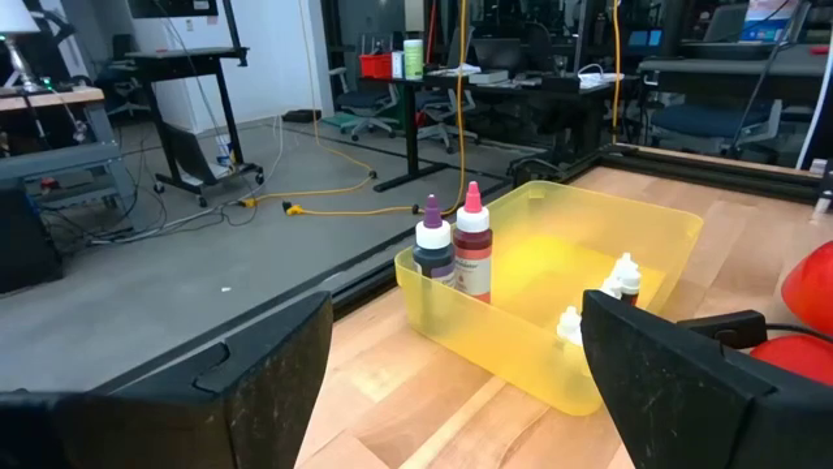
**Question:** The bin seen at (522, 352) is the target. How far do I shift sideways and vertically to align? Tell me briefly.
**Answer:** Translate 6.1 cm right and 12.0 cm down.

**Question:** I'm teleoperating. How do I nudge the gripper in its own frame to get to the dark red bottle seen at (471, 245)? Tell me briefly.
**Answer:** It's 3.3 cm right, 7.2 cm down and 23.9 cm forward.

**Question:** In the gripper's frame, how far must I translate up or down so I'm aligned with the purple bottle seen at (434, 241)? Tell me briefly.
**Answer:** Move 6.1 cm down.

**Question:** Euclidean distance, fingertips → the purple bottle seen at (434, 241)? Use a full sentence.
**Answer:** The fingertips are 22.6 cm from the purple bottle seen at (434, 241).

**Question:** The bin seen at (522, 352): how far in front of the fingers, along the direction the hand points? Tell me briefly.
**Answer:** 15.4 cm from the fingertips.

